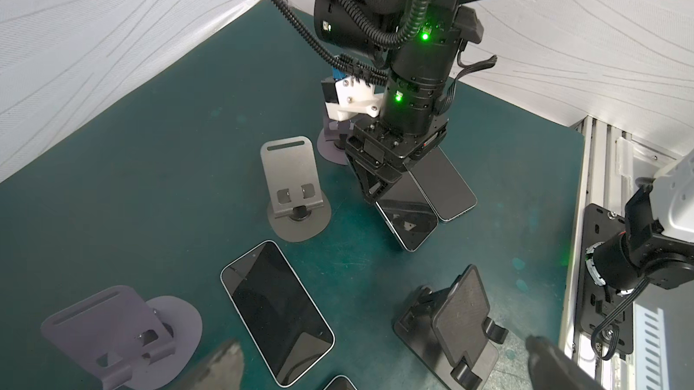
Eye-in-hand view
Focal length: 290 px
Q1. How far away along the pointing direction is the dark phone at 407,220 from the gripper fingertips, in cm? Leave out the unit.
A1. 29.1

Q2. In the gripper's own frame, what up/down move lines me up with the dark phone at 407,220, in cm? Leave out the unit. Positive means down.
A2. 13.5

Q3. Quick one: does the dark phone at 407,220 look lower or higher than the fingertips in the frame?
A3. Higher

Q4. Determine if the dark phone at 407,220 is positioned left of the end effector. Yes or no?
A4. No

